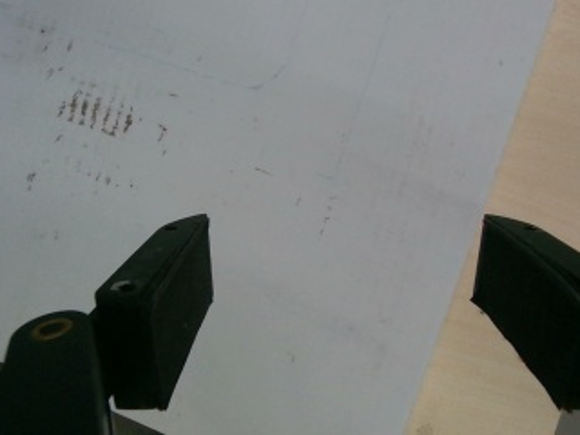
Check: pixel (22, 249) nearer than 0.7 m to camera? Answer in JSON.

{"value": true}

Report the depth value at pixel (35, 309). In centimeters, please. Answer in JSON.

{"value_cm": 35.8}

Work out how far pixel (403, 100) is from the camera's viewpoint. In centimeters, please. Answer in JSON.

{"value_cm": 32.2}

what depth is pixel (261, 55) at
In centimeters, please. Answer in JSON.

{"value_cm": 34.2}

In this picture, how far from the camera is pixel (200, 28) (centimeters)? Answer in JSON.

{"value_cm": 35.2}

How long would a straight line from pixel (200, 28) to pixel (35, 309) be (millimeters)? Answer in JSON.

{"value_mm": 289}

